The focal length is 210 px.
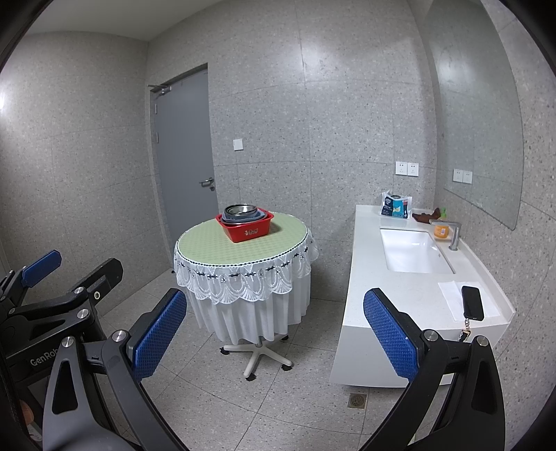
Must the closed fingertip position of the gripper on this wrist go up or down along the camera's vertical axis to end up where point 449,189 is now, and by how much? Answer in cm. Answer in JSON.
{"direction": "up", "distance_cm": 25.4}

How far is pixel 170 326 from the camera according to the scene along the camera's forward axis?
0.316 feet

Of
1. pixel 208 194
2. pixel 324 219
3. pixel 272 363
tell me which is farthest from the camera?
pixel 208 194

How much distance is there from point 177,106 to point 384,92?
1790 millimetres

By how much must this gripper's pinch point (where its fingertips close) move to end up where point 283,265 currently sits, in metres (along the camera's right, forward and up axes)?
(0.026, 0.599, -0.094)

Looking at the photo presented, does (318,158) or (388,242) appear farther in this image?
(318,158)

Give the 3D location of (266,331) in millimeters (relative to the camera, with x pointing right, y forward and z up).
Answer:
(-37, 801, -425)

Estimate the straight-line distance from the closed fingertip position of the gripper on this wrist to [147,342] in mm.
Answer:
82

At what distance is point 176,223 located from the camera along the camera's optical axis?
221.2cm

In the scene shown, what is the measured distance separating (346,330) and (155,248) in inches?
90.18

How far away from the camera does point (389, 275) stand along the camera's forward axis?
65.9 centimetres

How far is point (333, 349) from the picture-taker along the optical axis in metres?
1.228

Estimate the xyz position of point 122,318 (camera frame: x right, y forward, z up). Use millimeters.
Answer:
(-1424, 1483, -853)

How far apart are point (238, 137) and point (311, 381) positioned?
1751 mm

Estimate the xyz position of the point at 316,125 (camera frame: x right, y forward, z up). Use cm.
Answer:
(27.1, 131.4, 68.6)

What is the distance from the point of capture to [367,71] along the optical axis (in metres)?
1.038

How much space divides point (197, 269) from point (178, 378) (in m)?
0.925

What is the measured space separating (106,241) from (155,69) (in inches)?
72.86

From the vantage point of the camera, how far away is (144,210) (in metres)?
2.001

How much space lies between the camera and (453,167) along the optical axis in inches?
33.09

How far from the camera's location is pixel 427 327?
0.414 m

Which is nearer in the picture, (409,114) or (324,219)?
(409,114)

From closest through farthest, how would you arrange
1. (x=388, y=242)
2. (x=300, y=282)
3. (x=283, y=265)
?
(x=283, y=265), (x=300, y=282), (x=388, y=242)

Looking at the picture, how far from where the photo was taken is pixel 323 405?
0.844 metres

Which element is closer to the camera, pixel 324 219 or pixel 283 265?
pixel 283 265

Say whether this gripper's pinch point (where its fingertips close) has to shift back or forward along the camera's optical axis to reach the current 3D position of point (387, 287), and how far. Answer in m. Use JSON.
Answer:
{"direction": "forward", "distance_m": 0.473}

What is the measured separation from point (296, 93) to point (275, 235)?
3.409ft
